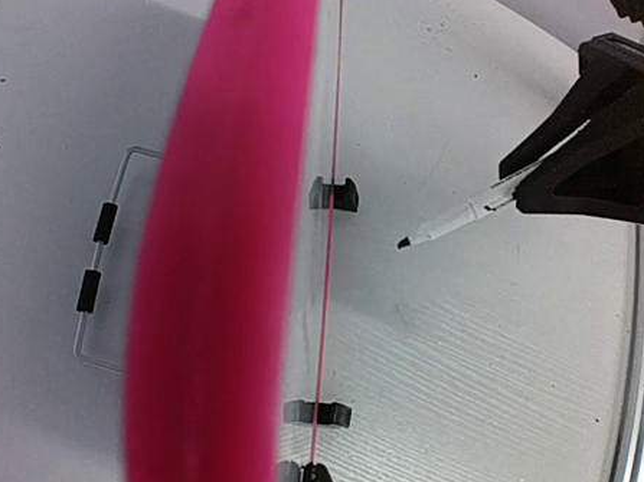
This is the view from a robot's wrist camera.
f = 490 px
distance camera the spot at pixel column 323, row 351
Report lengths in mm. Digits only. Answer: 314
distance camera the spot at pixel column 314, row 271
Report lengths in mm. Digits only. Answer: 336
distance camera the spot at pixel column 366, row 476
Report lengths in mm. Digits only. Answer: 284
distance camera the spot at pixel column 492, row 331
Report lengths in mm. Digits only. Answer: 354
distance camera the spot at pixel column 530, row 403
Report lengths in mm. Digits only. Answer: 337
